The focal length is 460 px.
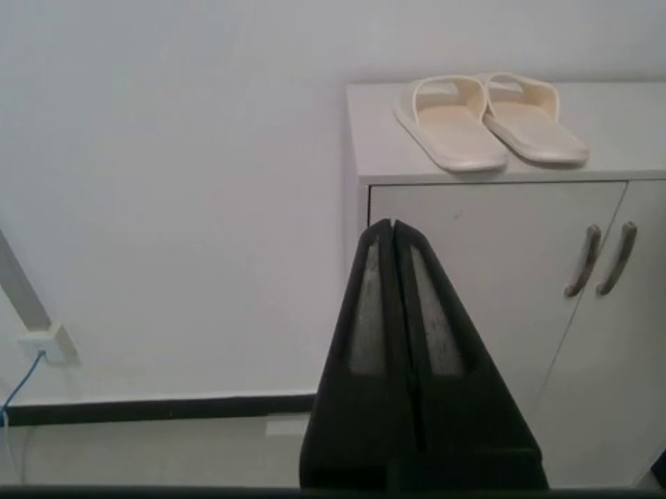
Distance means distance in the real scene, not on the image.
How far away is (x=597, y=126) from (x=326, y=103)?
0.993 ft

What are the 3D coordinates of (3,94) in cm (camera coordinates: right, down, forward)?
(-38.1, -17.9, 53.7)

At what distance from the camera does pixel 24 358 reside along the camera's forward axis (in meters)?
0.77

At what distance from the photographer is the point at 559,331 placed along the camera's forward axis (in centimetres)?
46.1

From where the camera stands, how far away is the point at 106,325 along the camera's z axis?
0.74 m

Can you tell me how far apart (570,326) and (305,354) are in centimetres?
46.7

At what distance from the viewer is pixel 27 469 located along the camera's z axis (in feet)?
2.68

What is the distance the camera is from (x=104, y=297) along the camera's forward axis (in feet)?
2.32

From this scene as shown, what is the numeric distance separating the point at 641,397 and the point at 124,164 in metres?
0.72

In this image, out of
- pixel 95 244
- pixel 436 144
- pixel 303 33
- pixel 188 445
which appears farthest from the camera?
pixel 188 445

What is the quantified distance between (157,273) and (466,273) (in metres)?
0.48

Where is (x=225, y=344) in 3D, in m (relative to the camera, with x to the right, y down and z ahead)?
(-0.183, 0.162, 0.777)

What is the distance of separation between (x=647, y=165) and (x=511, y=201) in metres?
0.12

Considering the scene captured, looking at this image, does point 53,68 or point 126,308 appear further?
point 126,308

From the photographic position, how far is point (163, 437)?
0.85 meters

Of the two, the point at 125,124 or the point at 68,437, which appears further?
the point at 68,437

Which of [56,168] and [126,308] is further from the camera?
[126,308]

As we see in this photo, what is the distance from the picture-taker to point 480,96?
1.332ft

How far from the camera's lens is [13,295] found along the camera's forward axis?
68.0 centimetres

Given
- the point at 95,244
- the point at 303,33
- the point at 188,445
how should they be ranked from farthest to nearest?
the point at 188,445, the point at 95,244, the point at 303,33

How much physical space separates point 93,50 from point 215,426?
2.176 ft

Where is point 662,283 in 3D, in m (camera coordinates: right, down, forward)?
(0.328, 0.034, 0.429)

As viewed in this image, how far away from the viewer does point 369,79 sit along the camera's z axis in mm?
547
